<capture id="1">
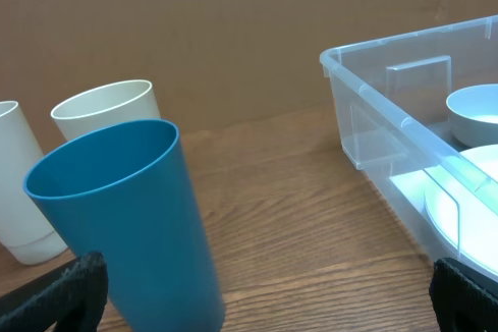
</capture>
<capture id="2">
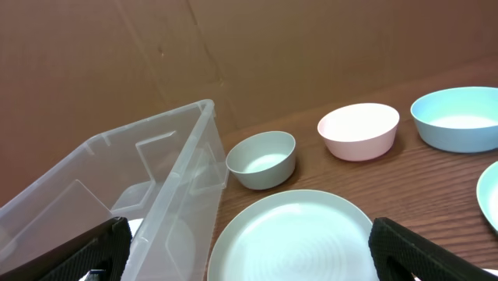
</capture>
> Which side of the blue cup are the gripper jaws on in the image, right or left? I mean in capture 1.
Right.
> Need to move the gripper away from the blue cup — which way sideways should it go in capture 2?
Left.
